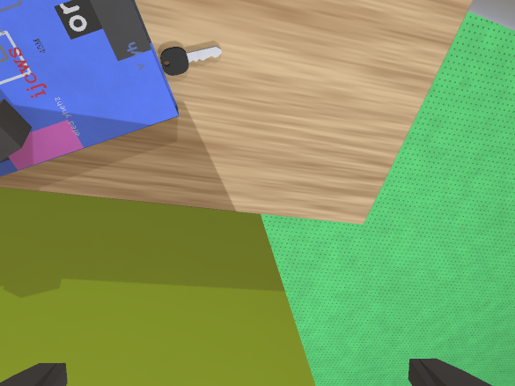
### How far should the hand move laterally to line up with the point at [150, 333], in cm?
9.4 to the left

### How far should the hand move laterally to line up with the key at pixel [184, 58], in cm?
3.5 to the left

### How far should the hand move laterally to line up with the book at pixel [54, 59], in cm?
11.4 to the left

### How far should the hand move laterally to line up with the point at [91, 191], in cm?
11.5 to the left

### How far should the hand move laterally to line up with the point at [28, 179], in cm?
15.9 to the left

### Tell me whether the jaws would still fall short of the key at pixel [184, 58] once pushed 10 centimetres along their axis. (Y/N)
Y

